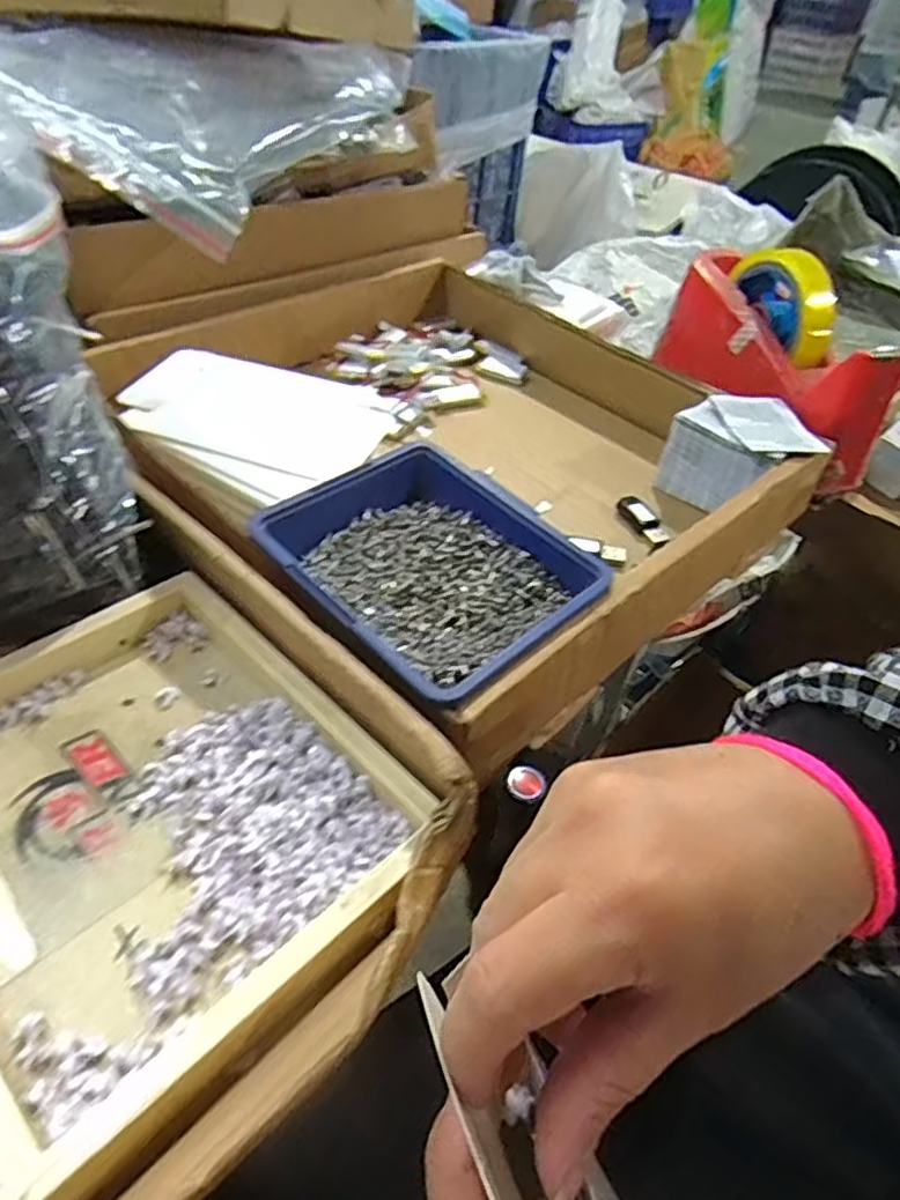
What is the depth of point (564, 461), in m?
0.447
